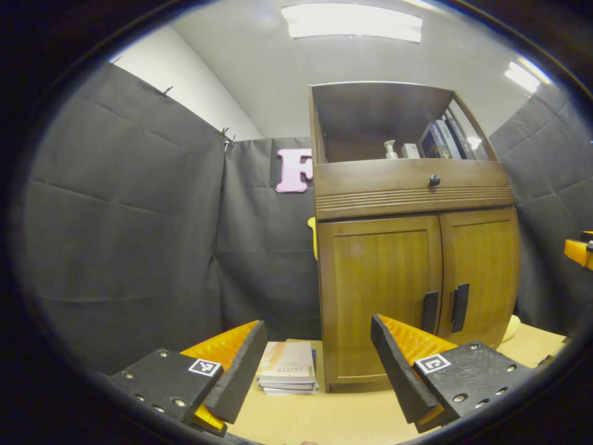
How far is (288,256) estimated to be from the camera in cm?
105.6

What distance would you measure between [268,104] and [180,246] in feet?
7.592

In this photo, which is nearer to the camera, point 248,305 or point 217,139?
point 248,305

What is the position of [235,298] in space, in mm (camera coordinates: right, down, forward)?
(-348, 468, 982)

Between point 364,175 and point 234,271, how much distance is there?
0.877 m

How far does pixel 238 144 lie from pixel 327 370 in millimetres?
1534

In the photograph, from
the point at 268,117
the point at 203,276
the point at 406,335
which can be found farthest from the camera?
the point at 268,117

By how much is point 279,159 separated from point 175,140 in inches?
27.66

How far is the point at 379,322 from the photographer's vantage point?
12.6cm

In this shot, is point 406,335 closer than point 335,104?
Yes

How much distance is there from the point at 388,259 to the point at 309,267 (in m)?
0.671

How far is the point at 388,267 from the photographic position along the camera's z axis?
40.1 centimetres

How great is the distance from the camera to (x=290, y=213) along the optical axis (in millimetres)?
1135

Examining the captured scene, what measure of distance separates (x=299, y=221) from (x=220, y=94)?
180.8 cm

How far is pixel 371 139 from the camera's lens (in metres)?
0.897

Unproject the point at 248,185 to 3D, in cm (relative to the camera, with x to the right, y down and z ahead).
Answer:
(-30.5, -26.3, 118.9)

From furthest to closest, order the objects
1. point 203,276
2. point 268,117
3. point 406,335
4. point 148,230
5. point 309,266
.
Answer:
point 268,117 > point 309,266 > point 203,276 > point 148,230 > point 406,335

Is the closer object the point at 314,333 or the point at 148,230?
the point at 148,230

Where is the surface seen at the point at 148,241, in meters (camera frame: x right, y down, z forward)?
(-0.590, 0.079, 0.619)

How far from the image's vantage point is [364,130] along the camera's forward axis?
860 mm

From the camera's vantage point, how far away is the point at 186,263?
0.796 m

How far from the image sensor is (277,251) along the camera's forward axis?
1.064 m

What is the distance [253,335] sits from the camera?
121 millimetres
